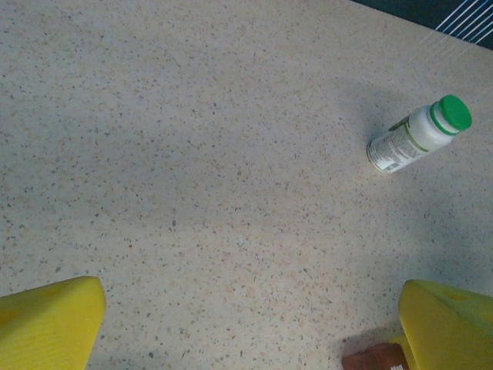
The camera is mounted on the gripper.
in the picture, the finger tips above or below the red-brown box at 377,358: above
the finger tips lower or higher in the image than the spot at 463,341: higher
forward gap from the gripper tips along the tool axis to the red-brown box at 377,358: 10 cm
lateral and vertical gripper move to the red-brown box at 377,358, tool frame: right 11 cm and down 18 cm
